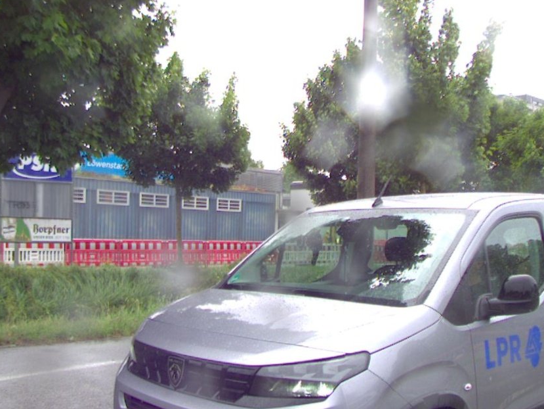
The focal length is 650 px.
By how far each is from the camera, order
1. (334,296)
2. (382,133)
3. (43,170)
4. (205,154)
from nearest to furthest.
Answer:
(334,296)
(382,133)
(43,170)
(205,154)

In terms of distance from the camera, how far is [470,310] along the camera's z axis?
336 cm

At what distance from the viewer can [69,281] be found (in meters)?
15.7

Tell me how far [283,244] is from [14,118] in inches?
202

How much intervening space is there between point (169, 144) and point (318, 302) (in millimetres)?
16034

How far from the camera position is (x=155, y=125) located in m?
21.7

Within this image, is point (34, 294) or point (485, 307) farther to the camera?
point (34, 294)

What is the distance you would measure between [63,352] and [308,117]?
19418 millimetres

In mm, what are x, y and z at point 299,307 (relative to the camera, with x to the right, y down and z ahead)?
(137, 511, 3366)

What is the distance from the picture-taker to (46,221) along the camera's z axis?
17.1 meters

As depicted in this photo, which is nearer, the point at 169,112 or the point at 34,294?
the point at 34,294

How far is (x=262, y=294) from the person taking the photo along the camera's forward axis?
3706 mm

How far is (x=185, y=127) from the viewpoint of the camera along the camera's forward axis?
19.4 m

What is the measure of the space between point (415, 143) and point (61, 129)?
881 centimetres

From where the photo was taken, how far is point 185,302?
3.85 m

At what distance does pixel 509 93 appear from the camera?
3590 centimetres

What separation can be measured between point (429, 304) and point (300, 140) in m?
22.6

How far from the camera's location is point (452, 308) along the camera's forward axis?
3352mm

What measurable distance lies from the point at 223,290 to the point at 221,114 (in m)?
15.5

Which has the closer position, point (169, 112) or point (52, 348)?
point (52, 348)

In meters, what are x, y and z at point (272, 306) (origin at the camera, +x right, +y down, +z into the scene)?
(-0.01, 0.52, 3.42)

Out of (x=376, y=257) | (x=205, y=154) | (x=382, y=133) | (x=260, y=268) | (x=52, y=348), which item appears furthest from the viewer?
(x=205, y=154)

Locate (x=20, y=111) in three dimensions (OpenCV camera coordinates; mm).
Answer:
(-3353, -1196, 8445)
